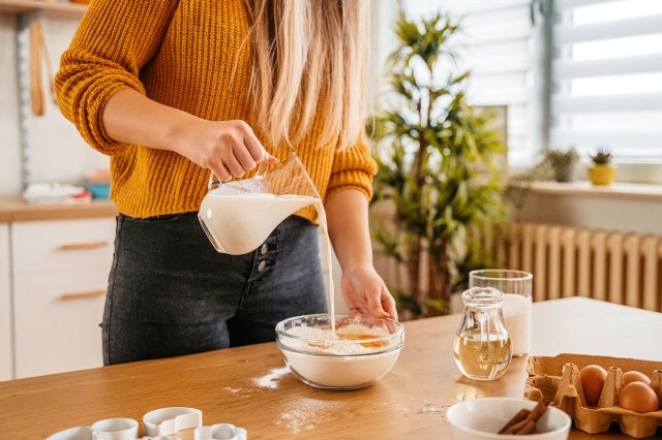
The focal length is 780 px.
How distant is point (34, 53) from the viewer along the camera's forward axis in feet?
10.2

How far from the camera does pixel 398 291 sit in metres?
3.12

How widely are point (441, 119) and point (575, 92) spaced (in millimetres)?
609

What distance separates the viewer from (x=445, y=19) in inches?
119

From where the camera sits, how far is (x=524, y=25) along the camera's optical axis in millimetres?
3291

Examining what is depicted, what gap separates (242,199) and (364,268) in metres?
0.34

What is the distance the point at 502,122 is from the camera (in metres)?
3.16

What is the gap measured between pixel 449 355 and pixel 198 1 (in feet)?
2.18

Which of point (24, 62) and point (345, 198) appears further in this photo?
point (24, 62)

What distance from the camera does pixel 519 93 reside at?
3348 millimetres

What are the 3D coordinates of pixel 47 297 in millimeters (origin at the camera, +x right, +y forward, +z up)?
(-992, 2729, -273)

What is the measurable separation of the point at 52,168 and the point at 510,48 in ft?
6.62

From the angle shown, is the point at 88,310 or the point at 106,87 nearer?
the point at 106,87

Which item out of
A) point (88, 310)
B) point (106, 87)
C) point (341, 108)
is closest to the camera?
point (106, 87)

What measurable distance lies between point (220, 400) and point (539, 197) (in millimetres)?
2329

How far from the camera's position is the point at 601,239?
266 cm

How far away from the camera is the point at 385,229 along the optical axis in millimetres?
3225

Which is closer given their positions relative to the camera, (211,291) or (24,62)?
(211,291)

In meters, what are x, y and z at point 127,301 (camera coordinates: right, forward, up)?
(-0.32, 1.22, -0.13)

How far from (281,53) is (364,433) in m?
0.65

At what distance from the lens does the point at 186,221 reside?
1.23 m

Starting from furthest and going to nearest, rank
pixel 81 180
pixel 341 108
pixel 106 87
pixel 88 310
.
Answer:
1. pixel 81 180
2. pixel 88 310
3. pixel 341 108
4. pixel 106 87

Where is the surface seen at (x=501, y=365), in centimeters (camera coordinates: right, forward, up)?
(23, 104, -19)
